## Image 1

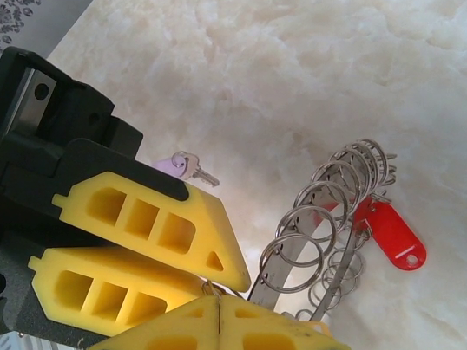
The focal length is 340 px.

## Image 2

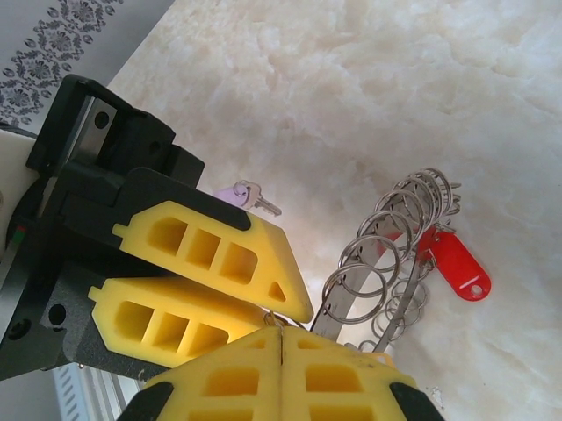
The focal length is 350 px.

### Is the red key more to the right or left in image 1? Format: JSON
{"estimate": "right"}

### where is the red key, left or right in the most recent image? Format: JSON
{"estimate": "right"}

